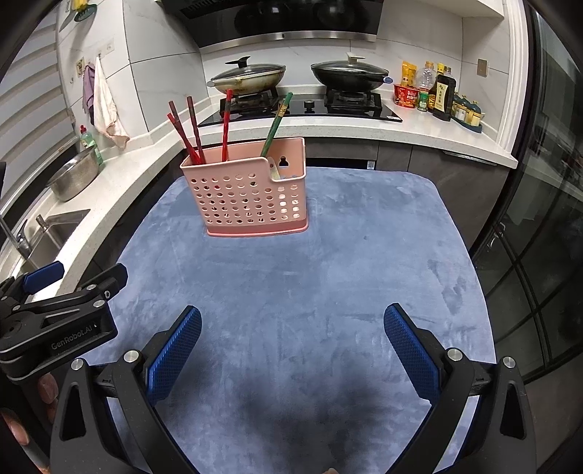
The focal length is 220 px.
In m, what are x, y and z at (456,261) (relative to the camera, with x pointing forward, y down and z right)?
(0.316, 0.028, 0.281)

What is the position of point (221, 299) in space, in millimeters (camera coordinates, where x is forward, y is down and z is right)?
(310, 78, -103)

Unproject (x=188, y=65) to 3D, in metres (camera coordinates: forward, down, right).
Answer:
(0.761, -0.887, -0.517)

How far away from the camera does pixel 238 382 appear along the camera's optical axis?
0.755ft

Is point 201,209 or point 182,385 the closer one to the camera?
point 182,385

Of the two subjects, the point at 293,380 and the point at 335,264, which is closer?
the point at 293,380

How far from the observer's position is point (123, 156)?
0.67m

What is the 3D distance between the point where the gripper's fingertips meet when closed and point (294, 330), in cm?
16.1

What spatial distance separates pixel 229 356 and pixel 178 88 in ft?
3.56

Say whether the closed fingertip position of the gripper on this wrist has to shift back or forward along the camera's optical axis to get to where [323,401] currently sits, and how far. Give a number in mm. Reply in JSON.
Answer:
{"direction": "forward", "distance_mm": 81}

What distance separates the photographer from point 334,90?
0.77 meters

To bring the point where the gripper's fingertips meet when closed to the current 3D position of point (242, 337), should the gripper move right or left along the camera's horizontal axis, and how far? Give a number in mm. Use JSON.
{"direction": "left", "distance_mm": 67}

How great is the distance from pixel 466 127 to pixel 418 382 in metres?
1.15

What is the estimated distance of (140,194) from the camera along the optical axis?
51.2 centimetres

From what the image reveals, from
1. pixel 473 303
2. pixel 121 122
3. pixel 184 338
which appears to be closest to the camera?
pixel 184 338

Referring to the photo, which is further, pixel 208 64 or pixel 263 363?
pixel 208 64

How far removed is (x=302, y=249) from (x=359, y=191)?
0.639 feet

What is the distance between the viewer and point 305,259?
34.7 cm

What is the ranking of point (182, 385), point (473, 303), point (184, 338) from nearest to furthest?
point (184, 338)
point (182, 385)
point (473, 303)

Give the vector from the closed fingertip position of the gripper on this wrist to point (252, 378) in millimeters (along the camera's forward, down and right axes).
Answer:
(104, 123, -49)

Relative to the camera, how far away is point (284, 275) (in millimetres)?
331

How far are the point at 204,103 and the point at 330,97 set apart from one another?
0.68m

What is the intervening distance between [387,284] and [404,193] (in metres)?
0.24

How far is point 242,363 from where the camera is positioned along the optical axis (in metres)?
0.25

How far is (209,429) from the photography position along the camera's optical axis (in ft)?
0.61

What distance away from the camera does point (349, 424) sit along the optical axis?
7.34 inches

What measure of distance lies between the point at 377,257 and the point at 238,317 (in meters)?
0.23
